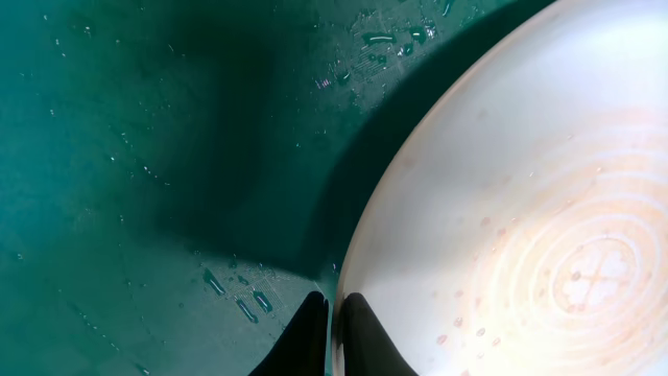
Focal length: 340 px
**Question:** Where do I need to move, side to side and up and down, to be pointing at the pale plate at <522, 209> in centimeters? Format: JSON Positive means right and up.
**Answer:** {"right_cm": 5.9, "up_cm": 2.0}

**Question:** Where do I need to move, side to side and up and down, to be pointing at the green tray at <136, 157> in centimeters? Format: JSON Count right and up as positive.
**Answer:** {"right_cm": -5.2, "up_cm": 4.1}

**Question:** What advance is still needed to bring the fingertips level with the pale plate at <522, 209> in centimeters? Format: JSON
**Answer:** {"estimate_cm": 2.1}

